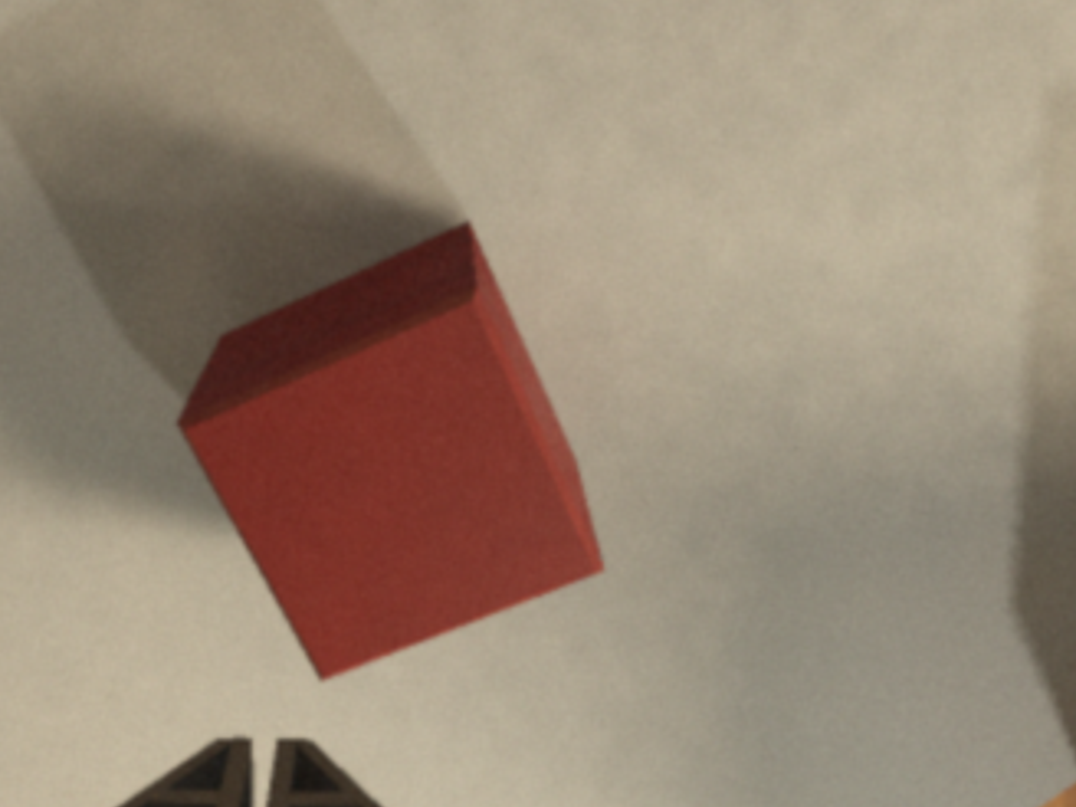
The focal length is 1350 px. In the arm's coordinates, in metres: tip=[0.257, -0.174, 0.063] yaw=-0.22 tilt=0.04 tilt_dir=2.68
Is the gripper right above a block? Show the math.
Block: pixel (392, 457)
Spot straight below the gripper: (326, 480)
Offset right in the picture ≈ 0.010 m
Offset up in the picture ≈ 0.003 m
Picture right, in the arm's axes = (cos(yaw), sin(yaw)) = (cos(-0.22), sin(-0.22)) = (0.976, -0.218)
Picture up, in the arm's axes = (-sin(yaw), cos(yaw)) = (0.218, 0.976)
Move = offset right × picture right + offset up × picture up = 0.010 × (0.976, -0.218) + 0.003 × (0.218, 0.976) = (0.010, 0.001) m
New position = tip + move = (0.257, -0.174) + (0.010, 0.001) = (0.267, -0.173) m
Length of the move = √(0.010² + 0.001²) = 0.010 m
Lined up (within 0.02 m)? 0.010 < 0.02, so yes
